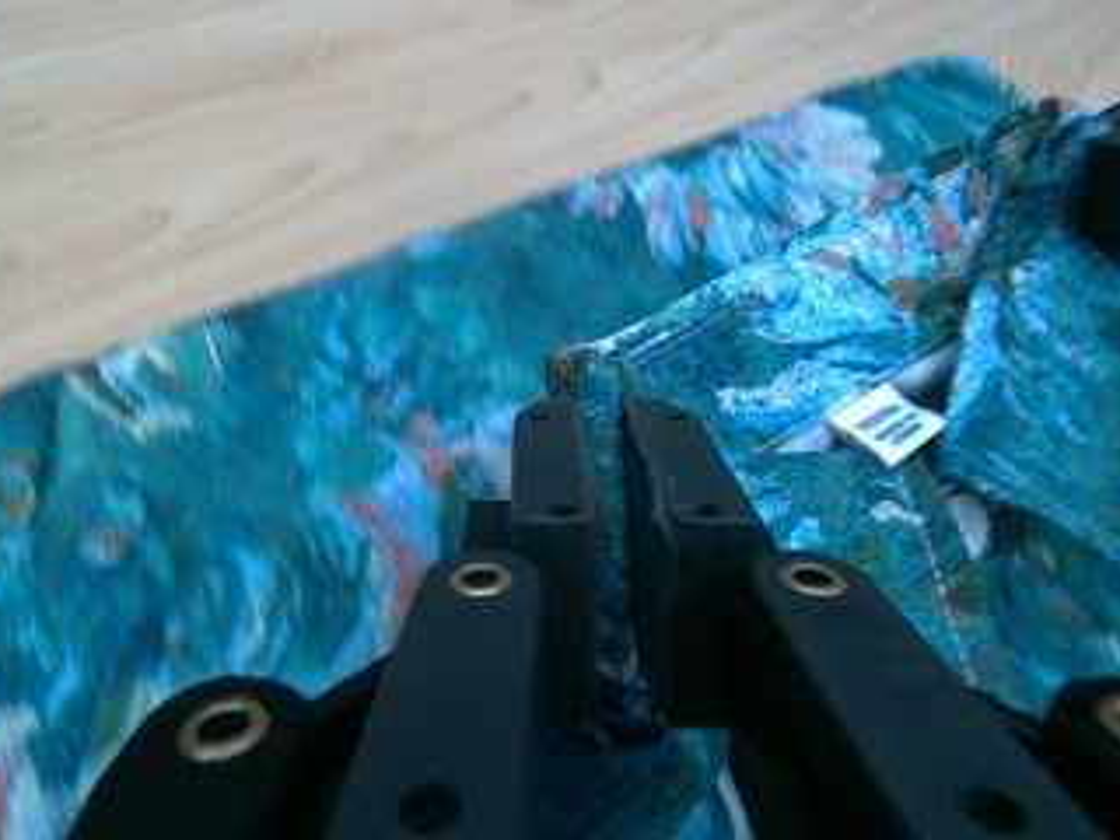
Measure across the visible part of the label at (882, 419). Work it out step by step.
True size ≈ 1.4 cm
Edge pixels: (855, 402), (922, 446)
Size in pixels = √((922 − 855)² + (446 − 402)²) = 80 px
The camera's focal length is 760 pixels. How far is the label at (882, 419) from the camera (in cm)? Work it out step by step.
Depth = focal length × true size / size in pixels = 760 × 1.4 / 80 = 13.3 cm
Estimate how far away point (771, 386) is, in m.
0.134
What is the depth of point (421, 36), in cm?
30.4
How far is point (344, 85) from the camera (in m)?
0.278
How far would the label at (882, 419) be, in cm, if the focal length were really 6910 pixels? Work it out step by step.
Depth = focal length × true size / size in pixels = 6910 × 1.4 / 80 = 120.9 cm
